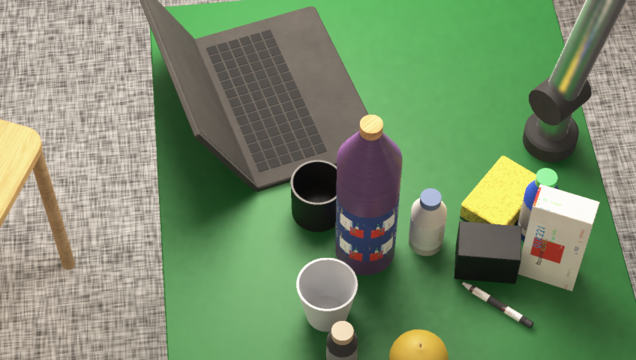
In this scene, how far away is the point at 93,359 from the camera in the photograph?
9.257 feet

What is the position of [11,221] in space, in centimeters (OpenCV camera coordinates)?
(-68.2, 9.3, 301.5)

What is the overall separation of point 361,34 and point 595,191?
47.0 centimetres

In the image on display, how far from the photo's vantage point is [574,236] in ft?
6.077

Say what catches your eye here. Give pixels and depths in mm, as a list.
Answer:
- bottle (342,342): 1821 mm
- cup (326,292): 1949 mm

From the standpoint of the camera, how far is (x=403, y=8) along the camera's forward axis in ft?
7.452

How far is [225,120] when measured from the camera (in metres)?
2.096

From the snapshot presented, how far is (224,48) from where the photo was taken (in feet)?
7.239

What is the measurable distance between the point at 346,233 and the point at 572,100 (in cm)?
39.5

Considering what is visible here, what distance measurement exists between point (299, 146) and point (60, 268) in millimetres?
1032

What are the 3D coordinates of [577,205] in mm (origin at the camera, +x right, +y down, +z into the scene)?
(352, 35, 1831)

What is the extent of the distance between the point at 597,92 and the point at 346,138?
1.281 meters

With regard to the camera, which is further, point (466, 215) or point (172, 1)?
point (172, 1)

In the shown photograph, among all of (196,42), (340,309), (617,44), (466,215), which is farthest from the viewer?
(617,44)

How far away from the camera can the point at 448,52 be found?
221.8 cm

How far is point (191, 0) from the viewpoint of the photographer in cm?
338.4

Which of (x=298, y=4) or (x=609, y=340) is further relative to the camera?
(x=298, y=4)

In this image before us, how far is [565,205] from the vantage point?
183.2 centimetres
